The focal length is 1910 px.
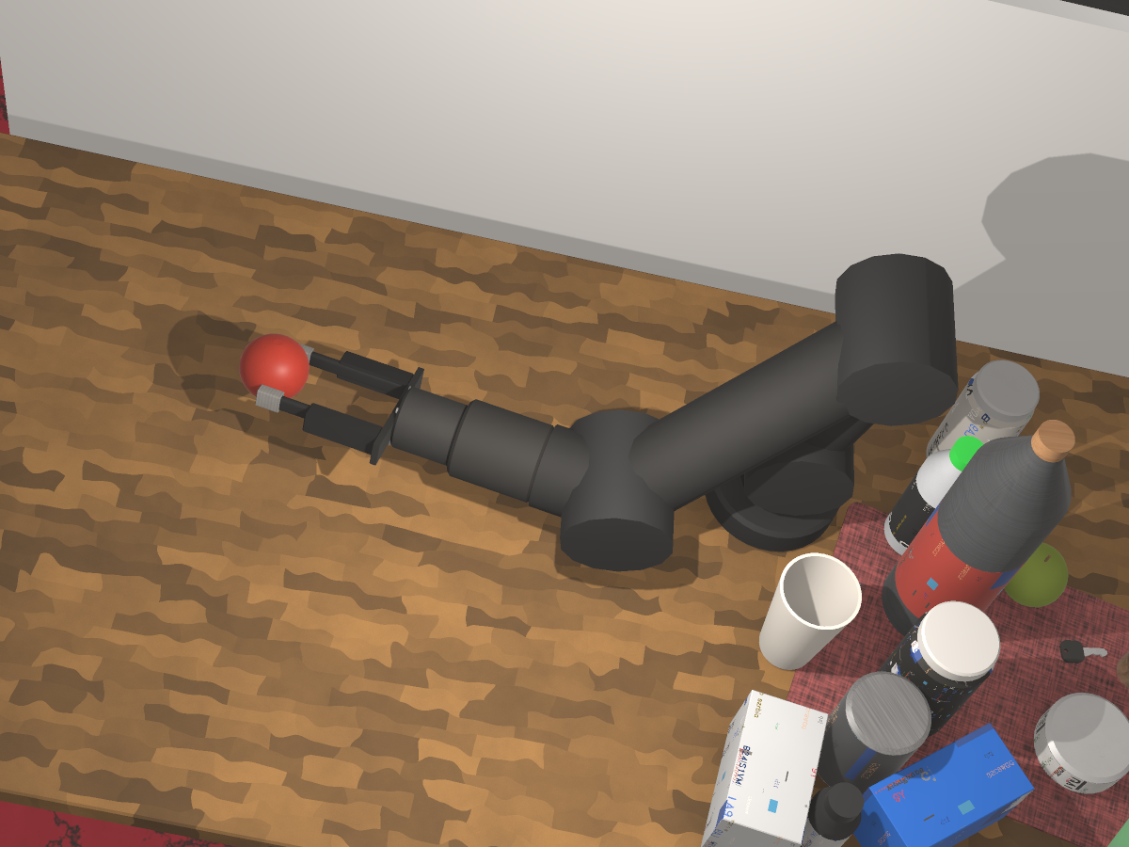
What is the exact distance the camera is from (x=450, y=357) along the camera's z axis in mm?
1822

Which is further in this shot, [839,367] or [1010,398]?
[1010,398]

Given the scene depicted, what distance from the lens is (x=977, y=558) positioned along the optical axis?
1.603 meters

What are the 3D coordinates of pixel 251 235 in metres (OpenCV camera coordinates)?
(-0.303, -0.182, 1.854)

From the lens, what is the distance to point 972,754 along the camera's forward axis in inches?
63.58

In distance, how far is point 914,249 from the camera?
1969 millimetres

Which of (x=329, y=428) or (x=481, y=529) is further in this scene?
(x=481, y=529)

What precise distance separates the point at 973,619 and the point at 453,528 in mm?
465

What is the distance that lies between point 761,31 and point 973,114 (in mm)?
220

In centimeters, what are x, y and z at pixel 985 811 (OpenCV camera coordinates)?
(35.0, 32.3, 159.0)

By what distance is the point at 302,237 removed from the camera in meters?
1.863

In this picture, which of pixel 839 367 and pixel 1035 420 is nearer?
pixel 839 367

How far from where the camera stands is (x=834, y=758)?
1621 millimetres

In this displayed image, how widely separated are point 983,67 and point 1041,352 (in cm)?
45.3

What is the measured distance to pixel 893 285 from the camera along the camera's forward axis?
1.546 m

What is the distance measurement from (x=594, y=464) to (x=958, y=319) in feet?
2.010

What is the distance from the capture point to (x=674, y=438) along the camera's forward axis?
1.601 m
